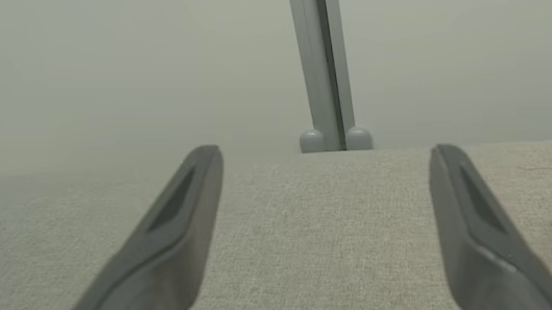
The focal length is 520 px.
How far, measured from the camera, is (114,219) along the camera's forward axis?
1.329 ft

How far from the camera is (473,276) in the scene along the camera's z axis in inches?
3.17

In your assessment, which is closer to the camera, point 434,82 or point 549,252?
point 549,252

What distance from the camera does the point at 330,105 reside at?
0.769 metres

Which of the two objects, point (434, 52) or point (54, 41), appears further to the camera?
point (54, 41)

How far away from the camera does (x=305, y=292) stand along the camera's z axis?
0.289 m

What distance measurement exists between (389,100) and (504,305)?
68.1 centimetres

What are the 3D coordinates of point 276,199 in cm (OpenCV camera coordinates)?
(0.0, 3.3, 38.8)

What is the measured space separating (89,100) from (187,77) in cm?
18.1

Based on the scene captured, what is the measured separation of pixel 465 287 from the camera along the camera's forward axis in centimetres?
8.3

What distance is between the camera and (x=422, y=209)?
0.340m

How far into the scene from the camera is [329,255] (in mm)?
313

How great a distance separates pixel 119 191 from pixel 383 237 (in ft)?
0.805

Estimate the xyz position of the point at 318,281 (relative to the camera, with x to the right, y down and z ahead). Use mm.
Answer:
(24, 70, 294)

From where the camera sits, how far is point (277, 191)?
39.7cm

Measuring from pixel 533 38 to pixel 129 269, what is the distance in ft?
2.252

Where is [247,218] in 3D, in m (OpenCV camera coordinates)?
(-0.020, 0.044, 0.368)

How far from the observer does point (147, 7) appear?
0.754m

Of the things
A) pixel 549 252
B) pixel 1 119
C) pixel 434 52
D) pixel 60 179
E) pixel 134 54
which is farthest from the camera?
pixel 1 119

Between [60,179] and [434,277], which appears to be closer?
[434,277]

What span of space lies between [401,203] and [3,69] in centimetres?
76.4

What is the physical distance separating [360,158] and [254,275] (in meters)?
0.167

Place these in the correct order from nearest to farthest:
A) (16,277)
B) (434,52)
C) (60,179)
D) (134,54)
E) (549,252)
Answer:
(549,252)
(16,277)
(60,179)
(434,52)
(134,54)
